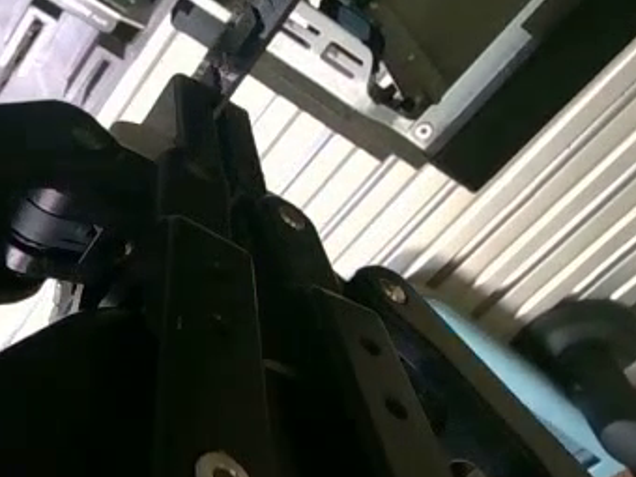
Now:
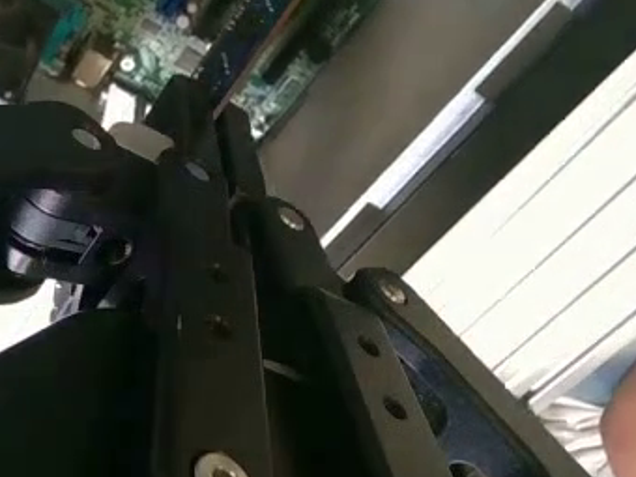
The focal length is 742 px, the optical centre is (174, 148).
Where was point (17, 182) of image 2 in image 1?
on the gripper
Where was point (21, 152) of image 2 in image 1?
on the gripper
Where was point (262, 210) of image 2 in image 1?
on the gripper
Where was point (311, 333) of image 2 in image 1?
on the gripper
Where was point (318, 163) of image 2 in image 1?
out of view
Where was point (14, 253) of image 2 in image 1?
on the gripper
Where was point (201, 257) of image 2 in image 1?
on the gripper
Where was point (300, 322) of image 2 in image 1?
on the gripper
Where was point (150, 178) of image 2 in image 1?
on the gripper
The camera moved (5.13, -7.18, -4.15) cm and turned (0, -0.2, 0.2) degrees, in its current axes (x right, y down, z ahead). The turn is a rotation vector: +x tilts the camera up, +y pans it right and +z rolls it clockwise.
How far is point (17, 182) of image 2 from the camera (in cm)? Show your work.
Same point in image 1: it moves with the camera, so can't triangulate
Estimated depth: about 9.8 cm
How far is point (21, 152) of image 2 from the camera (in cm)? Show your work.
Same point in image 1: it moves with the camera, so can't triangulate
Estimated depth: about 10.2 cm
